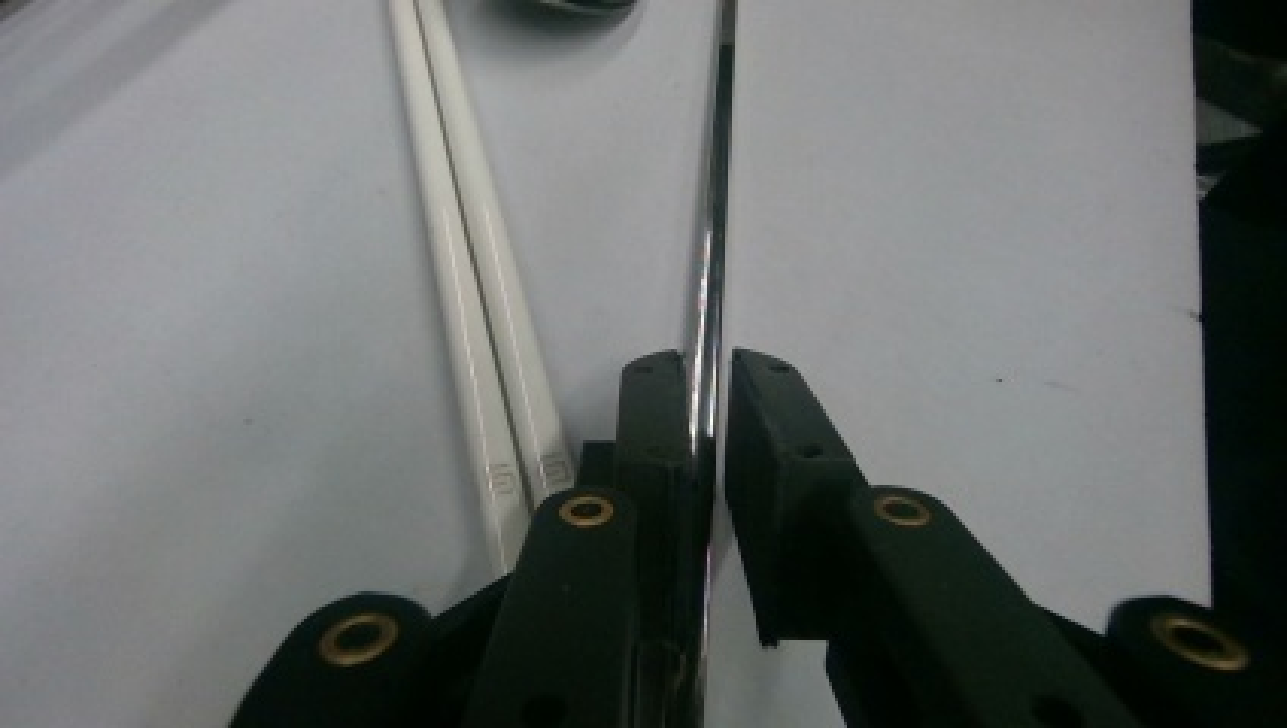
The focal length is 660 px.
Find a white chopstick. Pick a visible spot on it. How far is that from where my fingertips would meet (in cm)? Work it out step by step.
Where the fingertips would meet: at (699, 407), depth ≈ 11.4 cm
White chopstick: at (511, 432), depth ≈ 11.3 cm
Forward = object depth - fingertip depth = 11.3 - 11.4 = -0.1 cm
Right of the fingertips ≈ -3.2 cm
Down from the fingertips ≈ 0.4 cm
Total distance = sqrt(forward^2 + right^2 + down^2) = sqrt((-0.1)^2 + (-3.2)^2 + 0.4^2) = 3.2 cm
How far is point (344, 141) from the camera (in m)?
0.135
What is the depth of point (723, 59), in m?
0.162
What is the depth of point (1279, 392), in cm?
21.9
